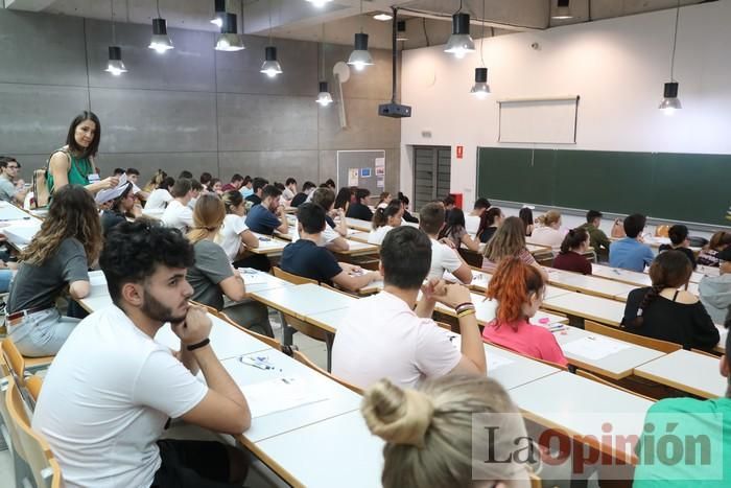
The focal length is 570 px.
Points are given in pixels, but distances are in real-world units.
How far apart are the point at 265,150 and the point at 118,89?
10.3 feet

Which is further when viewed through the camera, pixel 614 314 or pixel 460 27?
pixel 460 27

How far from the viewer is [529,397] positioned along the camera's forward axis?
7.74 ft

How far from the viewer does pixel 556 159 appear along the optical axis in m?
10.7

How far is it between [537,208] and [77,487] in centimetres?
1036

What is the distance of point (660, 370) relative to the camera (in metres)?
2.82

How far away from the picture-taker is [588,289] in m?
4.73

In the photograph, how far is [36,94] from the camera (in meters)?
9.80

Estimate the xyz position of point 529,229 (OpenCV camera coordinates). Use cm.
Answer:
(227, -20, 789)

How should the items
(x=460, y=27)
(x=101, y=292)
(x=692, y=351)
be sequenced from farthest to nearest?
(x=460, y=27) > (x=101, y=292) > (x=692, y=351)

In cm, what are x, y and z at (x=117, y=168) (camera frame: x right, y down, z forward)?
(-455, -138, 1048)

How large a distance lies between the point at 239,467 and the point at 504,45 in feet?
35.6

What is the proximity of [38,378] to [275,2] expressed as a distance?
9.40 meters

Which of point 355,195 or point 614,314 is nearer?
point 614,314

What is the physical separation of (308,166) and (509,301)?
1052 cm

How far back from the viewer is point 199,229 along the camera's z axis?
3971 millimetres

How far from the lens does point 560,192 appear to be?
10680mm

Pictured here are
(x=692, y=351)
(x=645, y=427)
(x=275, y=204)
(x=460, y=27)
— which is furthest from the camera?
(x=275, y=204)

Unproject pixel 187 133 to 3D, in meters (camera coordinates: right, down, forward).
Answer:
(-3.55, -2.21, 11.38)

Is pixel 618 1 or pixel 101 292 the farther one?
pixel 618 1

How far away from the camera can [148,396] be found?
172cm

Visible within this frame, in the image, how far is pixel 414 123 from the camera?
45.3ft

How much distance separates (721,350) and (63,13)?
35.3ft
